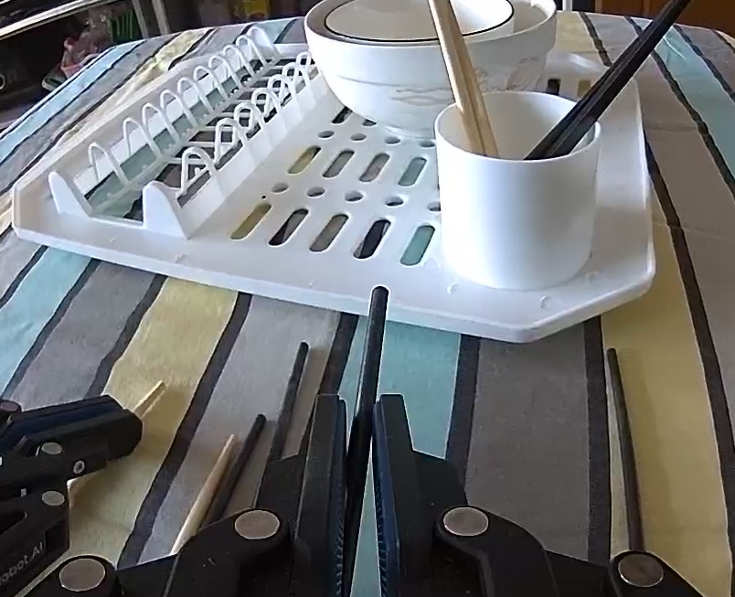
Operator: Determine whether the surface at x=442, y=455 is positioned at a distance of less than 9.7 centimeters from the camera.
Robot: no
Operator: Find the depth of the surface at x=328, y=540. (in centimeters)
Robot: 8 centimeters
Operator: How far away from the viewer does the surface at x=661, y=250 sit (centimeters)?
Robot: 25 centimeters
